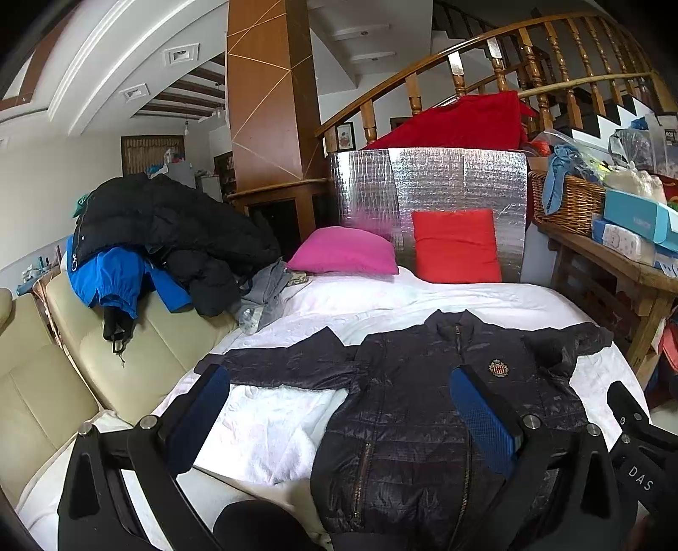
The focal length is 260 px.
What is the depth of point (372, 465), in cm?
33.6
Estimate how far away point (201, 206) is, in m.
0.71
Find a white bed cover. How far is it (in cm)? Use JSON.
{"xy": [276, 424], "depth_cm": 44.7}
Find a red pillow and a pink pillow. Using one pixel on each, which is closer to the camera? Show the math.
Red pillow: at (456, 246), depth ≈ 104.6 cm
Pink pillow: at (343, 257), depth ≈ 89.5 cm
Compare the depths: 89.5 < 104.6
Answer: pink pillow
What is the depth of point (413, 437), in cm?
36.9
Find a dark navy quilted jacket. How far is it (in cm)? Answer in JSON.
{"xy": [428, 407], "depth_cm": 42.2}
